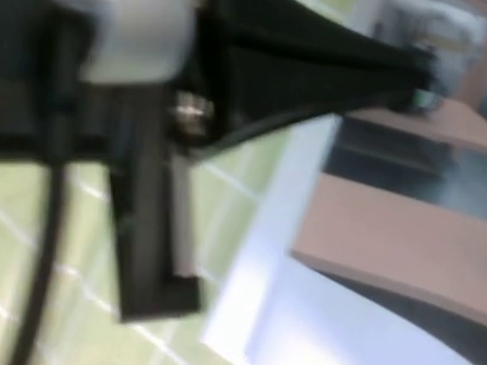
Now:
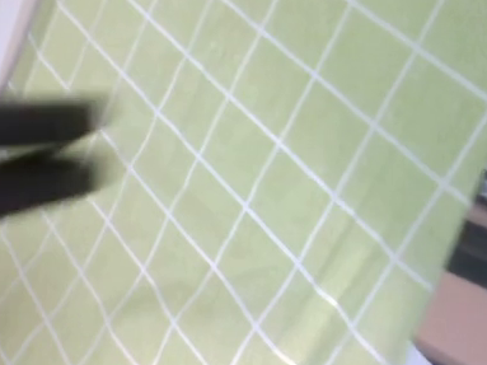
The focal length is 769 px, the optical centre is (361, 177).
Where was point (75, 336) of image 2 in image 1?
out of view
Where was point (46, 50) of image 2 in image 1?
out of view
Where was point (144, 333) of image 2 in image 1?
out of view
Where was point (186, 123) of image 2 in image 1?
out of view
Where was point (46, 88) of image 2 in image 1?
out of view
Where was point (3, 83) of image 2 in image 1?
out of view
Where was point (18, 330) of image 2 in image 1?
out of view
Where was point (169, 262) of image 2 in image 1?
out of view
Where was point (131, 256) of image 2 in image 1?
out of view
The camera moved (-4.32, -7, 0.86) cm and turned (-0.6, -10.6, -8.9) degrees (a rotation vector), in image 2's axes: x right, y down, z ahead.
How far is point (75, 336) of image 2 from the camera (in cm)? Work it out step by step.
Match in image 1: out of view, so can't triangulate
Estimated depth ≈ 47.6 cm
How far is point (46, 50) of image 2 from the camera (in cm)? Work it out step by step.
Match in image 1: out of view, so can't triangulate
Estimated depth ≈ 54.9 cm
